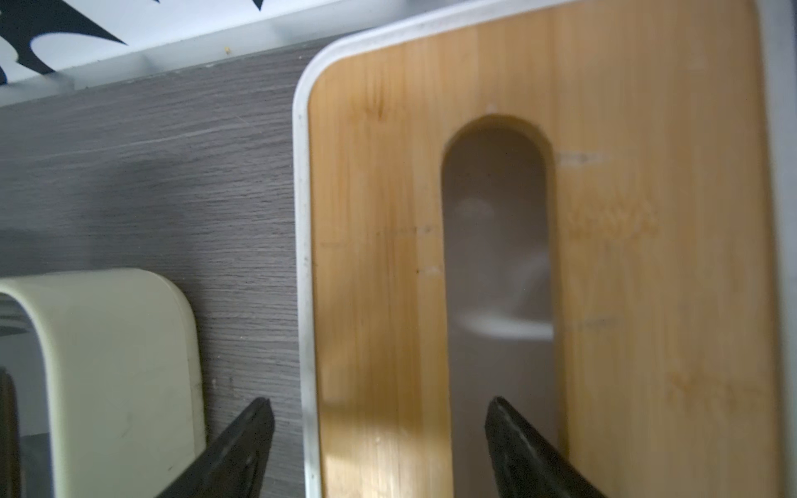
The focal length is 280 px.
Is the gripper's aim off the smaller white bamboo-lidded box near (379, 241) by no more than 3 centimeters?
no
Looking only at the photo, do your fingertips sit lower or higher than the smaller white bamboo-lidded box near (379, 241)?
lower
